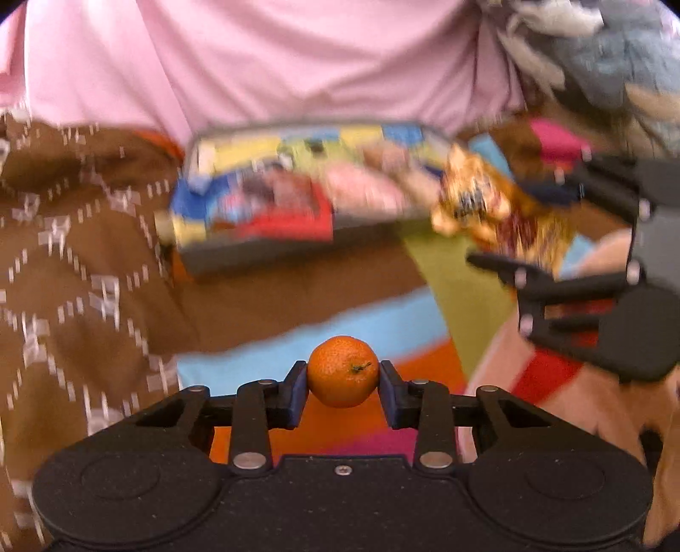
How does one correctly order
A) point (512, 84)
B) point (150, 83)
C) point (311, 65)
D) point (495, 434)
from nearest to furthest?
point (495, 434) → point (150, 83) → point (311, 65) → point (512, 84)

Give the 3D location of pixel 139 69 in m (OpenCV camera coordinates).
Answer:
(-0.256, -0.281, 0.260)

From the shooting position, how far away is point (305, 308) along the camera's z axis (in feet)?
0.768

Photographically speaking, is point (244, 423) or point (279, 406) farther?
point (279, 406)

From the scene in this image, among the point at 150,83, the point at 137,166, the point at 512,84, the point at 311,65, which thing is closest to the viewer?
the point at 137,166

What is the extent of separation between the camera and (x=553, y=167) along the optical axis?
1.083 feet

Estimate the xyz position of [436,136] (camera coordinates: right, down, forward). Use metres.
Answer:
(0.141, -0.238, 0.428)

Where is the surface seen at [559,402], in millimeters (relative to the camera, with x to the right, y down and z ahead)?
(167, 85, 193)

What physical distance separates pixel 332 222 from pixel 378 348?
0.098 meters

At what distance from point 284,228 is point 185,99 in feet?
0.932

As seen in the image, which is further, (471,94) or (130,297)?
(471,94)

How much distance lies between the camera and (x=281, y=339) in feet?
0.716

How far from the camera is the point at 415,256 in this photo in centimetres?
26.6

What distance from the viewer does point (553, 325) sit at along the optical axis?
4.82 inches

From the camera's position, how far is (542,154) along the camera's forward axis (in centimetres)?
33.1

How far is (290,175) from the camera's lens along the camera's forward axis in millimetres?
297

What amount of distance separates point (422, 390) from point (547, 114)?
0.708 meters

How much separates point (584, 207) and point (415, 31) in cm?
37.0

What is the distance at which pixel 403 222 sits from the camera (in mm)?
257

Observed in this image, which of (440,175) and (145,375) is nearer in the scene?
(145,375)

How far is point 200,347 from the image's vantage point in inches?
8.32

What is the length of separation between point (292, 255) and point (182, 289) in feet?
0.309

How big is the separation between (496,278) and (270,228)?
198 millimetres
